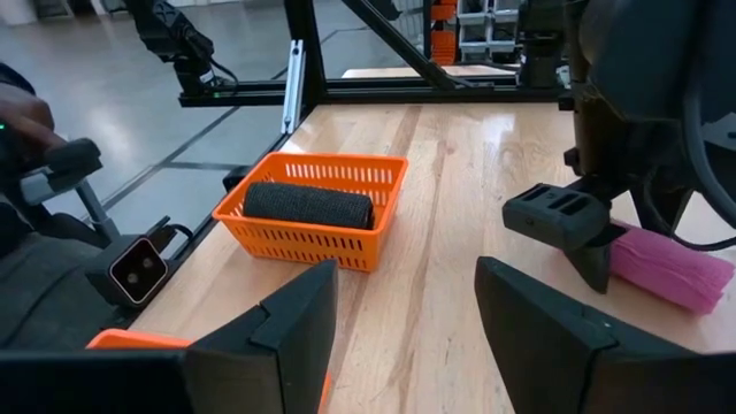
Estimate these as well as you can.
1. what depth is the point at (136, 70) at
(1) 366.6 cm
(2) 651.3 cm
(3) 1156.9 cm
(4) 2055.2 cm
1
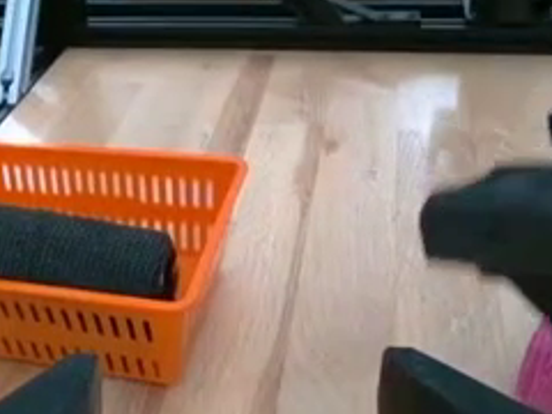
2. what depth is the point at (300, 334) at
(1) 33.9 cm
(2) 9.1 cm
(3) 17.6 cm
1
